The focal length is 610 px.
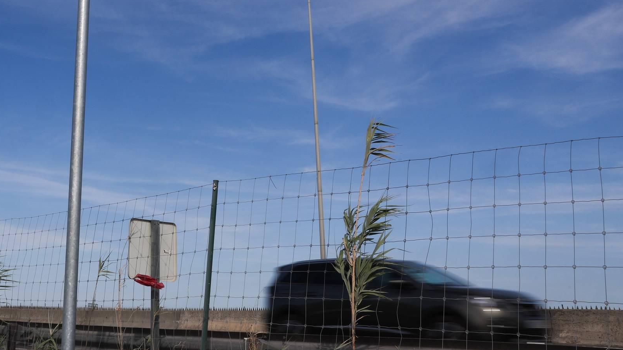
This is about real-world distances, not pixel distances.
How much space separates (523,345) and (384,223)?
177 cm

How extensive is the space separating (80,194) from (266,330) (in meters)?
2.96

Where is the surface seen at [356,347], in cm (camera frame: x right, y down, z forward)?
(44, 167, 593)

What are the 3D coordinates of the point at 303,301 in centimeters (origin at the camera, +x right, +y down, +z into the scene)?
(-12, 189, 912)

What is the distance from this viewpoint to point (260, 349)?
638cm

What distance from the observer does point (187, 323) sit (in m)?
9.47

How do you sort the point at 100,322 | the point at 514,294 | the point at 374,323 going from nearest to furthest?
1. the point at 514,294
2. the point at 374,323
3. the point at 100,322

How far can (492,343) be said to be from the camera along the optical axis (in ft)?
16.4

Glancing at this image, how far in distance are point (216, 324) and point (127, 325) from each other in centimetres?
521

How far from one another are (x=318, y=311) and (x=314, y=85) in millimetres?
13565

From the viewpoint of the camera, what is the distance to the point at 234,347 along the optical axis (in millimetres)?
6701

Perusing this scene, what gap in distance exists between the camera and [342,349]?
5941 mm

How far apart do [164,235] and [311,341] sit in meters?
2.86

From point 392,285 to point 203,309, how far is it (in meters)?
2.55

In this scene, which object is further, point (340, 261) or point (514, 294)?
point (514, 294)

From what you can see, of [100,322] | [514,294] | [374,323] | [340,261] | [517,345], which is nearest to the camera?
[517,345]

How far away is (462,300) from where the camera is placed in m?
7.91

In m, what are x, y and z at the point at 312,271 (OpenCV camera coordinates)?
(0.01, 1.17, 7.42)

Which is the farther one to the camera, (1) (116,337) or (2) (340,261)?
(1) (116,337)

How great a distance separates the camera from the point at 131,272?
7891 mm

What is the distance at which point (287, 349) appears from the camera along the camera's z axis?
6.26 meters

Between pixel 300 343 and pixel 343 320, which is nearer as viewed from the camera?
pixel 300 343

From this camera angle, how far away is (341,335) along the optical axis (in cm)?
644
